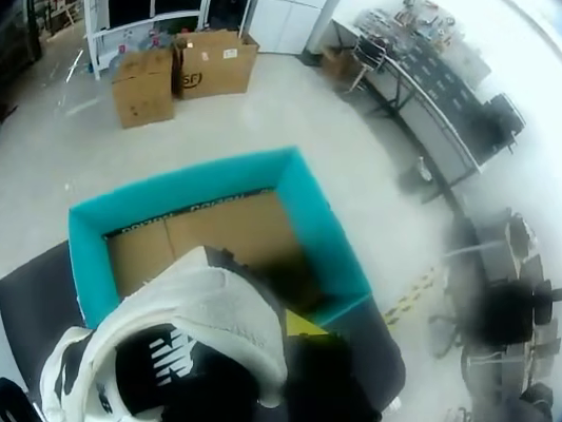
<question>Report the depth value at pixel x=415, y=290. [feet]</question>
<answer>4.9 feet</answer>
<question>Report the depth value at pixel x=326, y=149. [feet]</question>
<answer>5.9 feet</answer>
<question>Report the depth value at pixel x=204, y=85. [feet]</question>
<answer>5.1 feet</answer>
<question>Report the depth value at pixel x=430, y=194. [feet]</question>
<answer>6.6 feet</answer>
